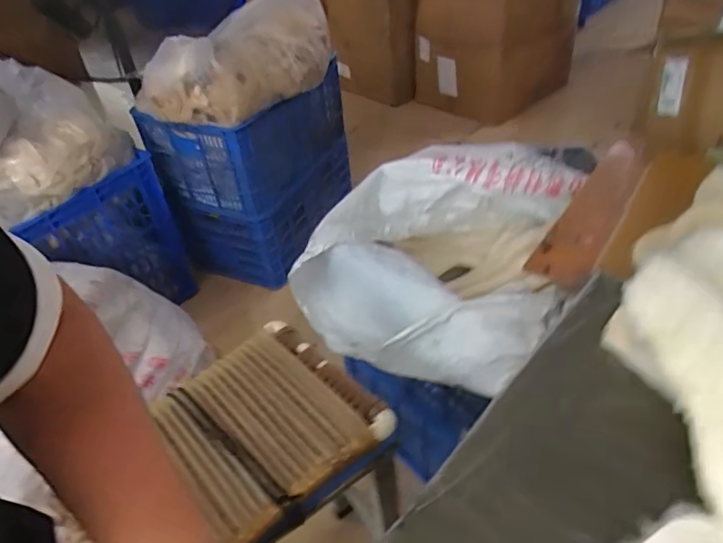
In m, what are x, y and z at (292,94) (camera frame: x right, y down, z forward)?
(-0.195, -0.503, 1.513)

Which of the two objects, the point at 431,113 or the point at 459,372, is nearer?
the point at 459,372

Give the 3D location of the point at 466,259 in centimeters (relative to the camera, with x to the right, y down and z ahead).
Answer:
(20.6, -2.4, 104.5)

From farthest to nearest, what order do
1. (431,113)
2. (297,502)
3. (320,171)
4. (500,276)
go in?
(431,113), (320,171), (500,276), (297,502)

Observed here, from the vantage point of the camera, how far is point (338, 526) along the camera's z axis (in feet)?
3.976

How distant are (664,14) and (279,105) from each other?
1.636 metres

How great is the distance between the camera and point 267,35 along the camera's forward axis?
1485mm

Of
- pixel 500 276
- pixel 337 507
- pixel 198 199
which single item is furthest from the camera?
pixel 198 199

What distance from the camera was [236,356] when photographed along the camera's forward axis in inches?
32.84

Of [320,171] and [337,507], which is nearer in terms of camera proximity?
[337,507]

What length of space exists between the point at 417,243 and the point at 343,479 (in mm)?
512

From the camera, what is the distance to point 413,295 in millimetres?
878

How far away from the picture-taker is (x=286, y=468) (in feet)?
2.248

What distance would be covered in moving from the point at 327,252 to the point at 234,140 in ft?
1.939

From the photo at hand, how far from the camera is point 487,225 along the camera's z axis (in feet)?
3.398

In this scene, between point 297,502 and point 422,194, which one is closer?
point 297,502

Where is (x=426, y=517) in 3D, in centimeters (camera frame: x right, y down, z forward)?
(5.2, 19.7, 42.7)

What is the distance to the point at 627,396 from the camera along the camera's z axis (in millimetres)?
483

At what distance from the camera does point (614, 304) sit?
0.545 meters

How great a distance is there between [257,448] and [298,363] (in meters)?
0.142

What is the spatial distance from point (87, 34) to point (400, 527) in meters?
1.719

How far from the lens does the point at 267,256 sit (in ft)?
5.704

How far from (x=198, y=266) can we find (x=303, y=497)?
1.331m
